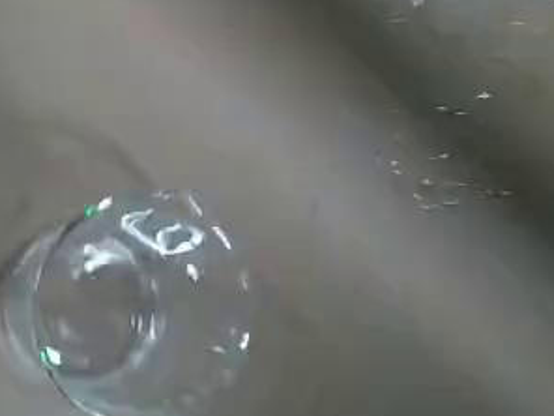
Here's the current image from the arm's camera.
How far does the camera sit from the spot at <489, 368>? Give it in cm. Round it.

52 cm

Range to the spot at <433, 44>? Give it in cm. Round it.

52 cm

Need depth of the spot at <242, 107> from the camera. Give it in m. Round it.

0.45 m

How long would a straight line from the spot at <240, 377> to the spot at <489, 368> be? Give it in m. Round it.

0.19 m

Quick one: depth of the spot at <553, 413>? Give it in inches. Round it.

21 in

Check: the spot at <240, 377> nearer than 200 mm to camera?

nope

